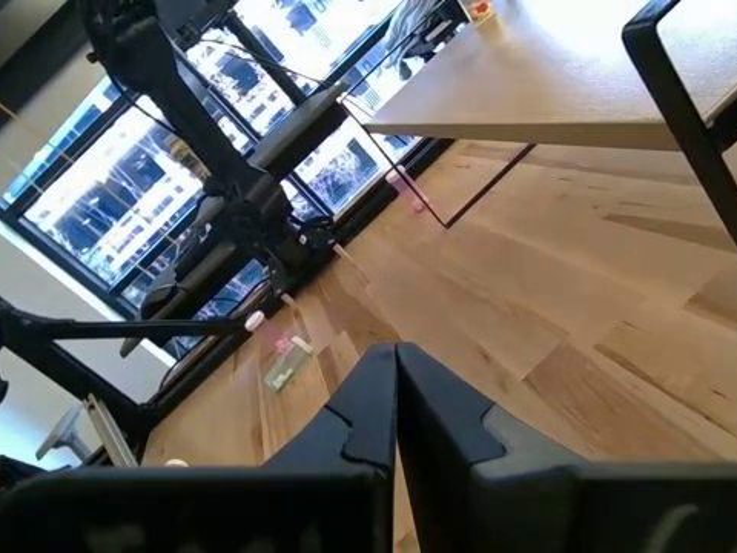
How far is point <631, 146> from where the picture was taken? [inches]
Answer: The camera is 6.6 in from point <631, 146>.
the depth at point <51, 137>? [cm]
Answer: Approximately 315.4 cm.
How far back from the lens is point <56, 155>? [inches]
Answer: 125.0 in, roughly.
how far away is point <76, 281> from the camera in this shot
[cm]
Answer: Its depth is about 331.7 cm.
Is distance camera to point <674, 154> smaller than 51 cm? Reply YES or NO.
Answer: YES.
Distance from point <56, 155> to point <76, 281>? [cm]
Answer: Roughly 84.0 cm.
